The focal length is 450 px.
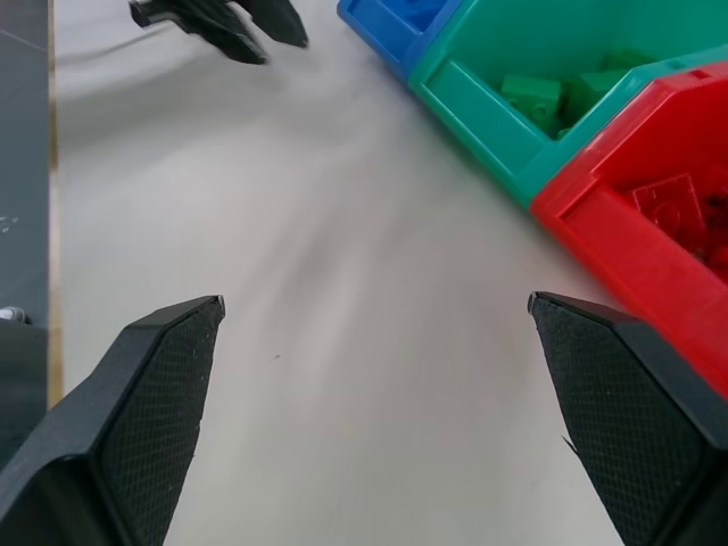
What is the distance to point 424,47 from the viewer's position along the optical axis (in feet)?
0.84

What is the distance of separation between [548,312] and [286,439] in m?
0.11

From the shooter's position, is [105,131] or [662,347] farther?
[105,131]

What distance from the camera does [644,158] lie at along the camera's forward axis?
179mm

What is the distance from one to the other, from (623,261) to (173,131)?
265mm

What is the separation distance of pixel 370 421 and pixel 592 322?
112 millimetres

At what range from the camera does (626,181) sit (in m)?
0.19

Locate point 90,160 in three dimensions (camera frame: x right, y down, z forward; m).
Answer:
(-0.162, -0.067, 0.270)

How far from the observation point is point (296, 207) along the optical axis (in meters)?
0.25

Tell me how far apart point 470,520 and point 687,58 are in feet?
0.63

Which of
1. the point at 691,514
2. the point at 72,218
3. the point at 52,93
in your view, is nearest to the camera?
the point at 691,514

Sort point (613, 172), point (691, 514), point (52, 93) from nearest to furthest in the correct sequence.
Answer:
1. point (691, 514)
2. point (613, 172)
3. point (52, 93)

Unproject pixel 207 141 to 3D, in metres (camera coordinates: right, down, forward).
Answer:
(-0.094, -0.081, 0.281)

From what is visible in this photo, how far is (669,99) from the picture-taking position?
0.520ft

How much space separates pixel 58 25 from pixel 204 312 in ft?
1.49

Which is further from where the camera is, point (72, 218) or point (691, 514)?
point (72, 218)

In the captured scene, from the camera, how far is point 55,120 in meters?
0.30

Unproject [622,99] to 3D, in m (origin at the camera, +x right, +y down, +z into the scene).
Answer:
(0.102, -0.066, 0.170)

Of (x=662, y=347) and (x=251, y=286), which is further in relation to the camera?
(x=251, y=286)

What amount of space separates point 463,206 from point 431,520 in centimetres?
15.9

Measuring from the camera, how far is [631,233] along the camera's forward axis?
0.17 metres

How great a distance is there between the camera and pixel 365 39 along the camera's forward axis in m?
0.31

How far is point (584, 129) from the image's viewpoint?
0.18 meters
